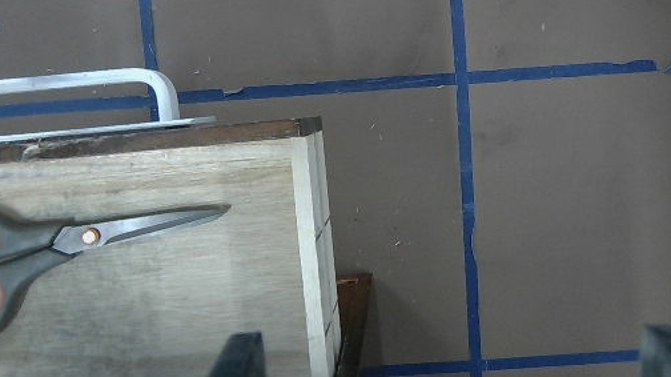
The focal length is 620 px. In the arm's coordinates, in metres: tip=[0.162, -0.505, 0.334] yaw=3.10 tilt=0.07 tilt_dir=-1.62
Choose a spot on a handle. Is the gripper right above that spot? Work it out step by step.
Handle: pixel (1, 285)
Where the gripper would land: (421, 177)
Error right in the picture ≈ -0.254 m
Error up in the picture ≈ -0.044 m
Picture right, in the arm's axes = (cos(yaw), sin(yaw)) = (cos(3.10), sin(3.10)) = (-0.999, 0.042)
Picture up, in the arm's axes = (-sin(yaw), cos(yaw)) = (-0.042, -0.999)
Move = error right × picture right + error up × picture up = -0.254 × (-0.999, 0.042) + (-0.044) × (-0.042, -0.999) = (0.256, 0.033) m
Goal = tip + move = (0.162, -0.505) + (0.256, 0.033) = (0.418, -0.472) m
Length of the move = √(0.256² + 0.033²) = 0.258 m
Lined up (within 0.02 m)? 0.258 ≥ 0.02, so no
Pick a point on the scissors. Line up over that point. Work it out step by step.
Scissors: pixel (21, 251)
Where the gripper would land: (421, 177)
Error right in the picture ≈ -0.241 m
Error up in the picture ≈ -0.023 m
Picture right, in the arm's axes = (cos(yaw), sin(yaw)) = (cos(3.10), sin(3.10)) = (-0.999, 0.042)
Picture up, in the arm's axes = (-sin(yaw), cos(yaw)) = (-0.042, -0.999)
Move = error right × picture right + error up × picture up = -0.241 × (-0.999, 0.042) + (-0.023) × (-0.042, -0.999) = (0.242, 0.013) m
Goal = tip + move = (0.162, -0.505) + (0.242, 0.013) = (0.404, -0.492) m
Length of the move = √(0.242² + 0.013²) = 0.242 m
Already lined up (within 0.02 m)? 0.242 ≥ 0.02, so no
